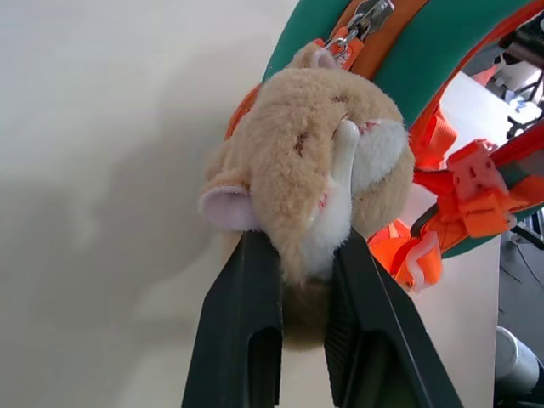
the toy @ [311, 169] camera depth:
7.2cm
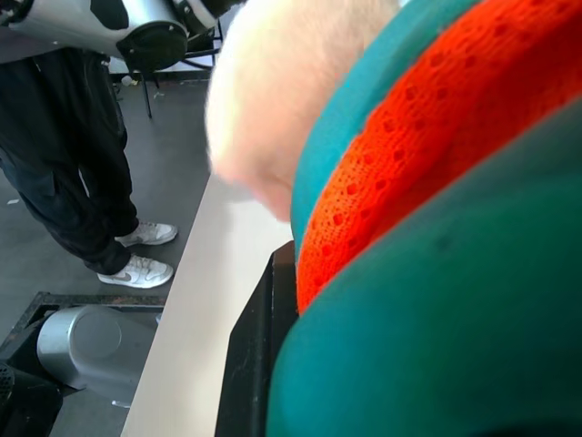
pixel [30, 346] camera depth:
31.9cm
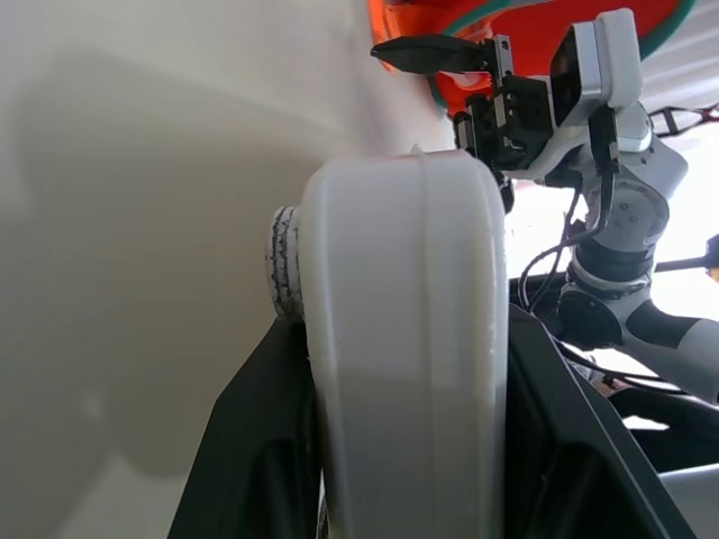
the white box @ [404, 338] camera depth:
6.1cm
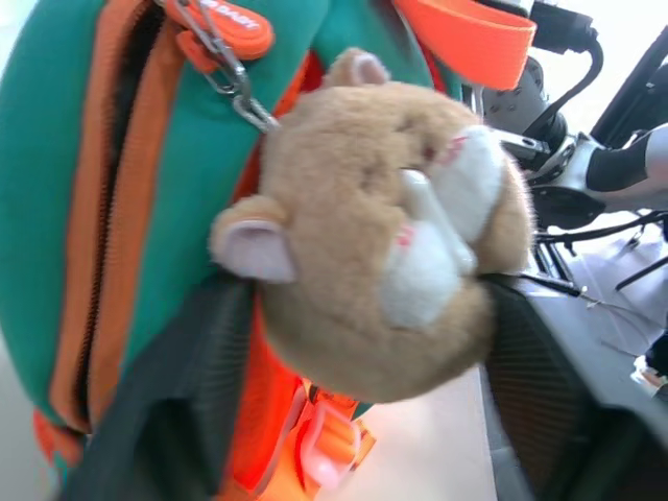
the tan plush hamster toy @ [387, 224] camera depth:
7.9cm
